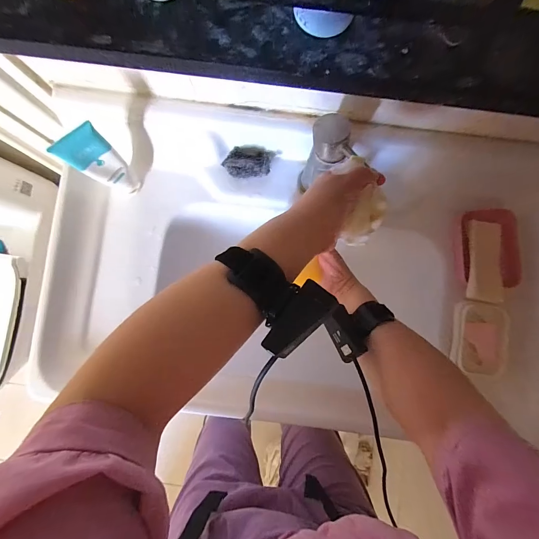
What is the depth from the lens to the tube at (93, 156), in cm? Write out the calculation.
Edges: (75, 128), (134, 192)
Physical span across the line of sight ≈ 12.6 cm
Span in the image = sqrt((134 - 75)^2 + (192 - 128)^2) = 87 px
Focal length ≈ 300 px
Distance from the camera = focal length * physical span / span in the image = 300 * 12.6 / 87 = 43.4 cm
